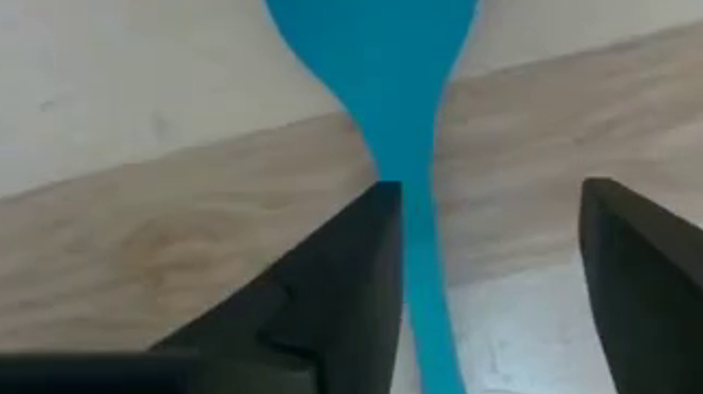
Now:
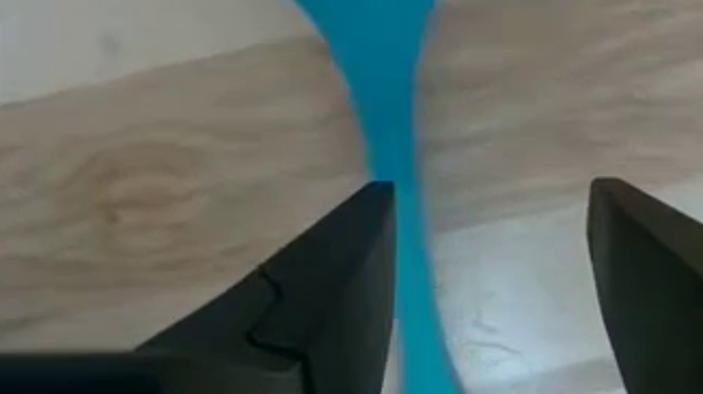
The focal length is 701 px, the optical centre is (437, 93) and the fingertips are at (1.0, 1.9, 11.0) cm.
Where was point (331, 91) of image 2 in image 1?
[357, 162]
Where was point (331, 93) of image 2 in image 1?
[357, 163]
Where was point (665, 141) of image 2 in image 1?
[661, 196]
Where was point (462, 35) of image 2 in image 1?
[472, 109]
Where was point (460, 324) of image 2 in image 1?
[477, 372]
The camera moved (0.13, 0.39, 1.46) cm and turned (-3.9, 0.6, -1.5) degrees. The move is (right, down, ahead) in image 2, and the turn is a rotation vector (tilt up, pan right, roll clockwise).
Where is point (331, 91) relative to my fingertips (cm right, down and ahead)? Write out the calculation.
In image 1: (357, 162)
Lens distortion: small
Without the rotation = (357, 162) rotated by (3.9, -0.6, 1.5) degrees = (349, 112)
Parallax in y = 112 - 91 = 21 px
Pixels from centre = 112 - 93 = 19 px
Depth = (focal length * move down - pixels from centre * move ahead) / parallax = (701 * 0.39 - 19 * 1.46) / 21 = (273.39 - 27.74) / 21 = 245.65 / 21 = 11.7 cm
Right of the camera = (x - centre x) * depth / focal length = (331 - 437) * 11.7 / 701 = -1.8 cm
Down from the camera = (y - centre y) * depth / focal length = (91 - 93) * 11.7 / 701 = 0.0 cm
Offset = (right, down, depth) - fingertips = (-1.8, 0.0, 11.7) - (1.0, 1.9, 11.0) = (-2.8, -1.9, 0.7) cm
Between the fingers? maybe
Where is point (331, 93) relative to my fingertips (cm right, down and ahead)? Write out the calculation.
In image 1: (357, 163)
Lens distortion: small
Without the rotation = (357, 163) rotated by (3.9, -0.6, 1.5) degrees = (349, 113)
Parallax in y = 113 - 93 = 20 px
Pixels from centre = 113 - 93 = 20 px
Depth = (focal length * move down - pixels from centre * move ahead) / parallax = (701 * 0.39 - 20 * 1.46) / 20 = (273.39 - 29.2) / 20 = 244.19 / 20 = 12.2 cm
Right of the camera = (x - centre x) * depth / focal length = (331 - 437) * 12.2 / 701 = -1.8 cm
Down from the camera = (y - centre y) * depth / focal length = (93 - 93) * 12.2 / 701 = 0.0 cm
Offset = (right, down, depth) - fingertips = (-1.8, 0.0, 12.2) - (1.0, 1.9, 11.0) = (-2.8, -1.9, 1.2) cm
Between the fingers? no
